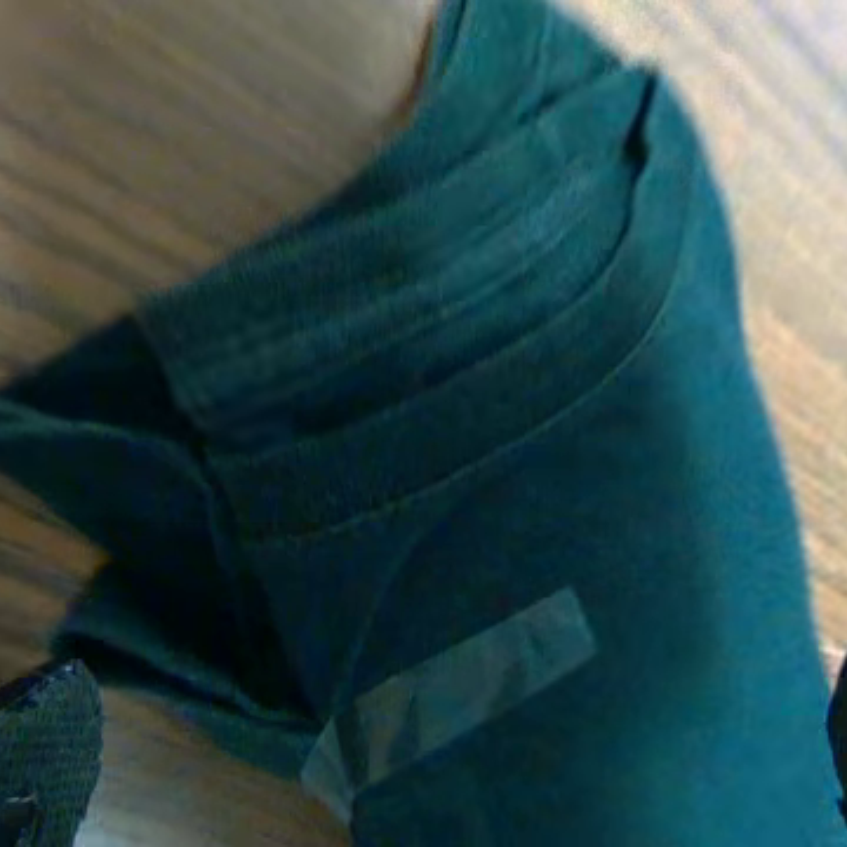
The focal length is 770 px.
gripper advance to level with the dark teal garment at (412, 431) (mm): 64
